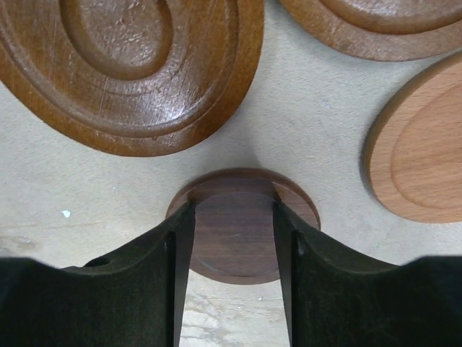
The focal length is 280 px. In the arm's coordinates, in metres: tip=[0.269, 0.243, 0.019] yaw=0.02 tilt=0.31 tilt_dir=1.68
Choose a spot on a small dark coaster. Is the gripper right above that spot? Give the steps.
Small dark coaster: pixel (234, 246)
Spot straight below the gripper: (233, 204)
Offset right in the picture ≈ 0.000 m
Offset up in the picture ≈ -0.032 m
Picture right, in the arm's axes = (cos(yaw), sin(yaw)) = (cos(0.02), sin(0.02)) = (1.000, 0.020)
Picture up, in the arm's axes = (-sin(yaw), cos(yaw)) = (-0.020, 1.000)
Move = offset right × picture right + offset up × picture up = 0.000 × (1.000, 0.020) + (-0.032) × (-0.020, 1.000) = (0.001, -0.032) m
New position = tip + move = (0.269, 0.243) + (0.001, -0.032) = (0.270, 0.211) m
Length of the move = √(0.001² + (-0.032)²) = 0.032 m
Lined up (within 0.02 m)? 0.032 ≥ 0.02, so no
